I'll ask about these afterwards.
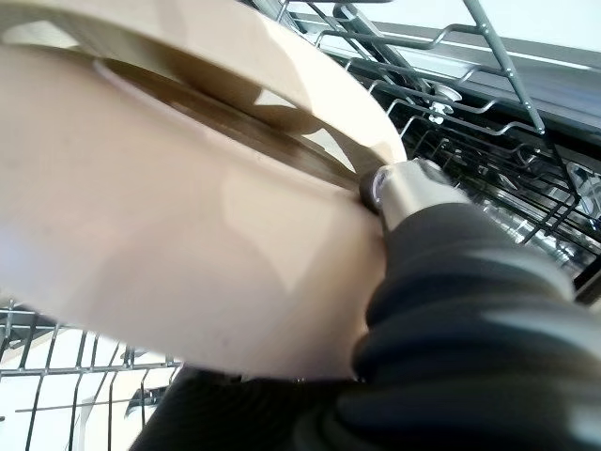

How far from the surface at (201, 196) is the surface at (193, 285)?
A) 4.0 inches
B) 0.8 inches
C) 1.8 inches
B
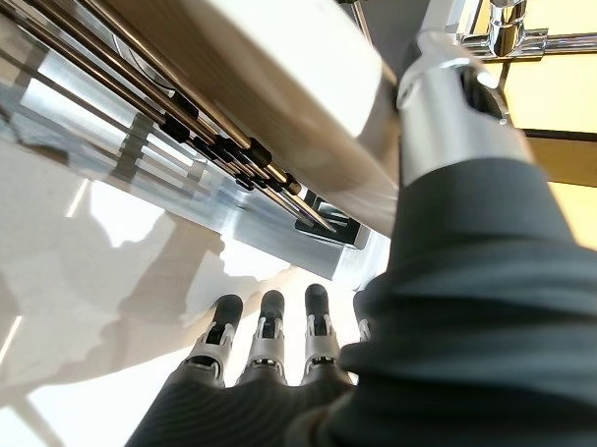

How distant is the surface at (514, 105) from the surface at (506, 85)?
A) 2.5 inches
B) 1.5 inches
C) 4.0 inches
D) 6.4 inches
B
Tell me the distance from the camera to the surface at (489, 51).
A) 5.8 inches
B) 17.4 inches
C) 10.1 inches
B
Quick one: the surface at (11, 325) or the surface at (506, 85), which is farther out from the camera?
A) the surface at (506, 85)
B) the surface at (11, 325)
A
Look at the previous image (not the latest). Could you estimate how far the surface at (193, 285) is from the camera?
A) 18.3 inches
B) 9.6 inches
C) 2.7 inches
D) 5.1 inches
C
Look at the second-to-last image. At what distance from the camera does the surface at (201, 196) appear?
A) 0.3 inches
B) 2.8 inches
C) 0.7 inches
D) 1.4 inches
B
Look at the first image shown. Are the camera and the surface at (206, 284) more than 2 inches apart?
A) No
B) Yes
B
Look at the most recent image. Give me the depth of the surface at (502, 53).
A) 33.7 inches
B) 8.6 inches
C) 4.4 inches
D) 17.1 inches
D
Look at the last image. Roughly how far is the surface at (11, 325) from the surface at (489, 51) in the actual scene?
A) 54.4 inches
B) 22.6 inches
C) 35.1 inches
B
